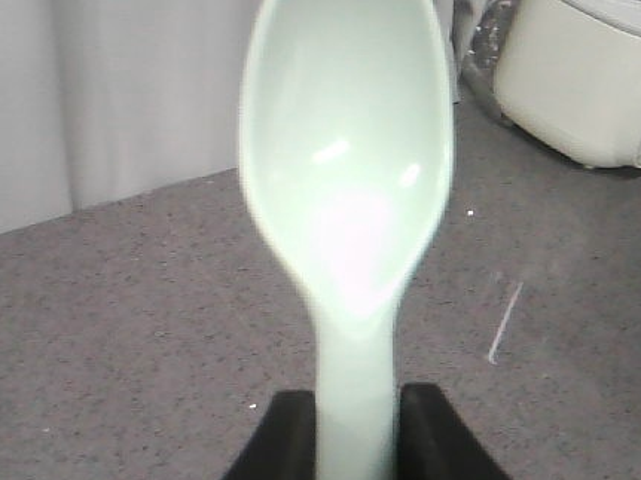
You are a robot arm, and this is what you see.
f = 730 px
How far is the grey counter at (x=87, y=358) away from the spoon at (x=348, y=180)? Give it in mm. 428
Which one is more in the foreground, point (x=525, y=9) or point (x=238, y=346)? point (x=238, y=346)
What distance is the spoon at (x=348, y=180) from the camera at? Give it in mm. 149
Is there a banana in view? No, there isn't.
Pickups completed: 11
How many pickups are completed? 11 pickups
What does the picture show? A pale green spoon is held upright by dark gripper fingers over a speckled grey-brown surface, with a rounded cream object at the top right.
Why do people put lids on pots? A lid traps heat and steam, so food cooks faster.
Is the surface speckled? Yes, it's speckled.
